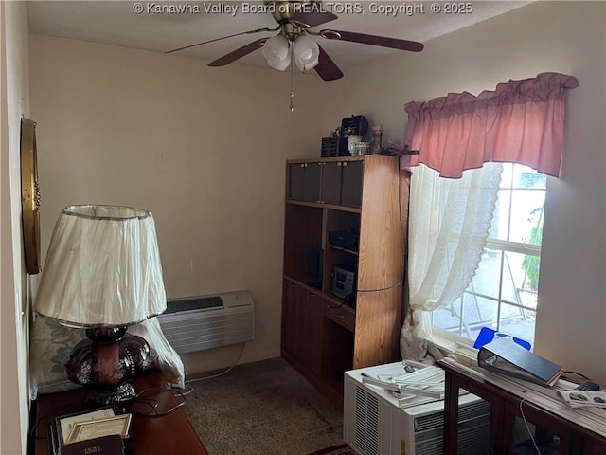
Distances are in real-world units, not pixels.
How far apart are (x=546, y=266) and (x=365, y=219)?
40.9 inches

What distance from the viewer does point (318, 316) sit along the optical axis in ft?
10.8

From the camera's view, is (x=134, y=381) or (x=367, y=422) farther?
(x=367, y=422)

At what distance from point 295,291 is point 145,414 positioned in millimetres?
2053

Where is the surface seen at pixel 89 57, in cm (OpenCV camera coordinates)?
(-145, -115, 296)

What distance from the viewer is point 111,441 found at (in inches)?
52.8

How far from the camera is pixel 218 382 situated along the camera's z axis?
3.38m

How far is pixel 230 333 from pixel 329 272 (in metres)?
0.97

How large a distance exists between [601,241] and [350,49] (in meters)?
1.95

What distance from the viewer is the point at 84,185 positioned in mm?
3025

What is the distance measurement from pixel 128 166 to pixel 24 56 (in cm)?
108

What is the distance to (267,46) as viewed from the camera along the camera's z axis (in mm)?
1924

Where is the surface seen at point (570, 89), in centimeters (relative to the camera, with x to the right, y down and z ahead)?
(121, -62, 197)

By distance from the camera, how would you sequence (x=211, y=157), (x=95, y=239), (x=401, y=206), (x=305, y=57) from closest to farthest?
(x=95, y=239) < (x=305, y=57) < (x=401, y=206) < (x=211, y=157)

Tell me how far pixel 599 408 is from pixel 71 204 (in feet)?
10.2

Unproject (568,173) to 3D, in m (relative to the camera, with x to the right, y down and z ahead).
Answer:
(1.22, -0.25, 2.01)

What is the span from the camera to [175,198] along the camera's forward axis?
131 inches

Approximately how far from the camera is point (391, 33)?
2619 millimetres

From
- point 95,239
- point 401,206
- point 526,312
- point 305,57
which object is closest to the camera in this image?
point 95,239

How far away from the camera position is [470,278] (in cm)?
242

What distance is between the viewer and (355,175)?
2.82 m

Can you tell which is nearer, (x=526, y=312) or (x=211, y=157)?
(x=526, y=312)
